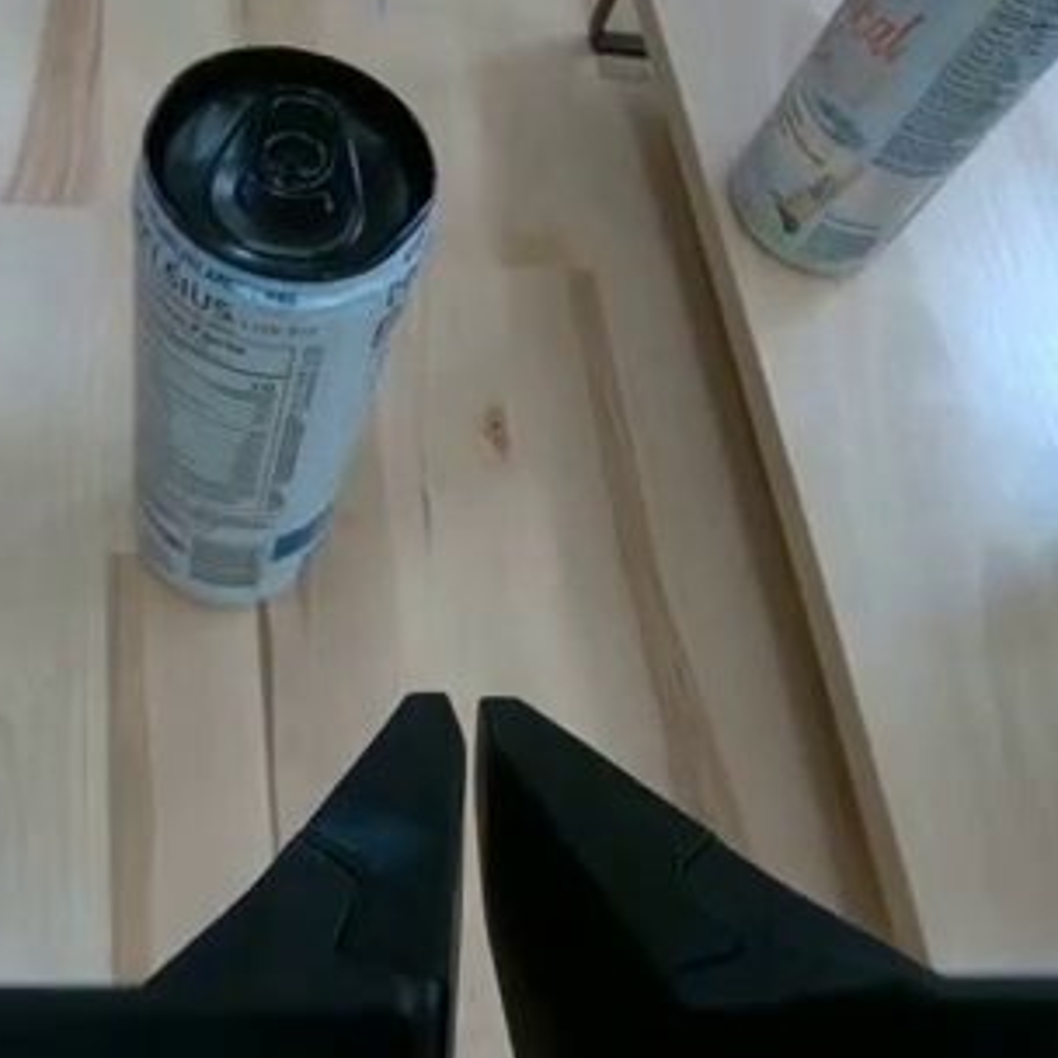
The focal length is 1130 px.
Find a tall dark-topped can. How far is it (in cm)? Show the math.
Position in the image: (280, 363)
Opposite edges: (137, 325), (395, 325)
Size in the image = 395 - 137 = 258 px
True size ~ 5.3 cm
Distance = focal length * true size / size in the image = 1130 * 5.3 / 258 = 23.2 cm
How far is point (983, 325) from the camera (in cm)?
37.9
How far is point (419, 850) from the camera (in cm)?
7.3
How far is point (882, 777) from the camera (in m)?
0.305
